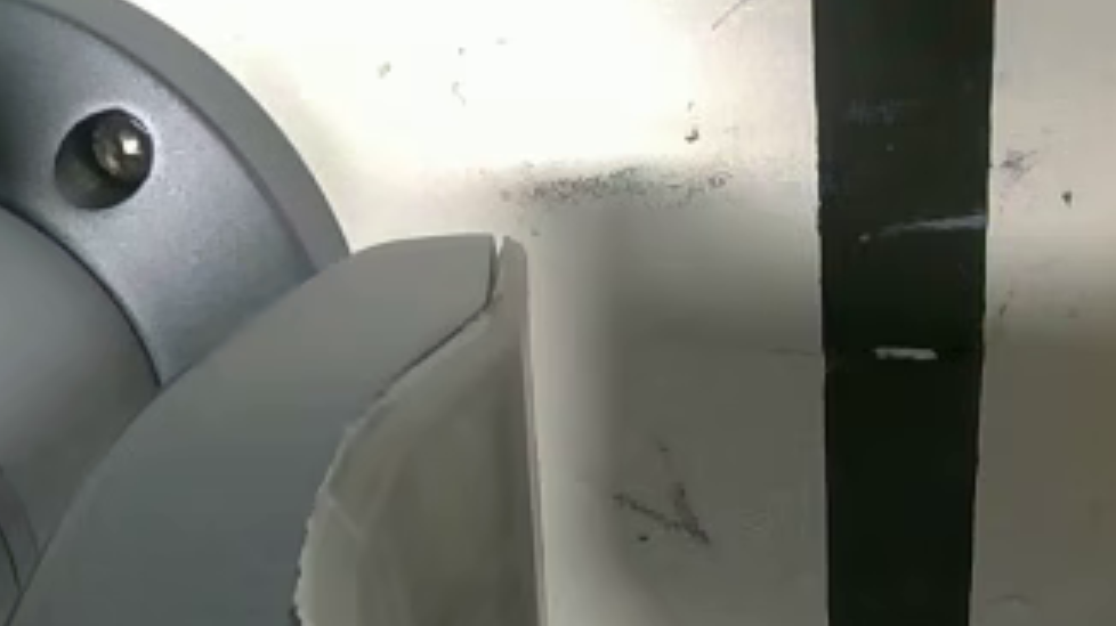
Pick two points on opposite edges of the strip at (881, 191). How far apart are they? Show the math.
True size ≈ 1.9 cm
Endpoints: (819, 190), (984, 195)
Size in pixels = √((984 - 819)² + (195 - 190)²) = 165 px
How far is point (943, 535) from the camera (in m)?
0.19
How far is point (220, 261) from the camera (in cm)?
17.7
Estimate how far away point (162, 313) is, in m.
0.18
